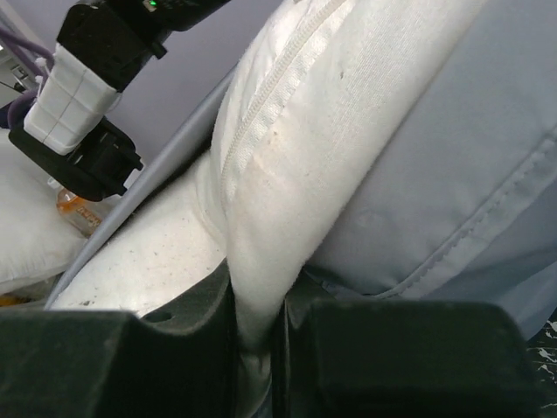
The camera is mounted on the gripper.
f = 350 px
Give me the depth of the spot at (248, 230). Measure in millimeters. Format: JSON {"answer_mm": 100}
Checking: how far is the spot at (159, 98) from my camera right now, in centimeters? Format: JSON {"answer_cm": 74.6}
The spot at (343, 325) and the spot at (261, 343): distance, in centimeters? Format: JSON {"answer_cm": 7.5}
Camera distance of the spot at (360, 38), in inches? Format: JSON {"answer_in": 3.3}
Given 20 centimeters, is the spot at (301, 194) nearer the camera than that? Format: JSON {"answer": true}
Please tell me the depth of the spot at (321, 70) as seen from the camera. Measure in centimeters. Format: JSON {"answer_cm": 8.9}
